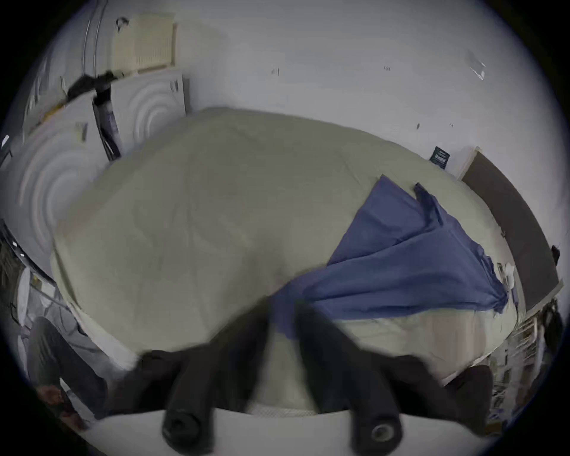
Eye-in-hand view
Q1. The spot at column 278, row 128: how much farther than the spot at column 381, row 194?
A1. 23.0 cm

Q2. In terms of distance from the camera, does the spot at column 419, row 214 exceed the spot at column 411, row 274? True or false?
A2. True

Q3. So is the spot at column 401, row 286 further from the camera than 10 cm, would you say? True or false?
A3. True

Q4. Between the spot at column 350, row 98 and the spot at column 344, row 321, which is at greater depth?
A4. The spot at column 350, row 98

